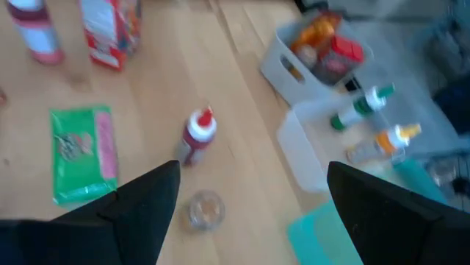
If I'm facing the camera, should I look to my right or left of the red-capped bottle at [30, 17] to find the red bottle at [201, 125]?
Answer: left
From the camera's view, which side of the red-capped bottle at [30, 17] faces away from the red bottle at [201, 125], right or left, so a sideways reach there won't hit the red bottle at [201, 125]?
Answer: left
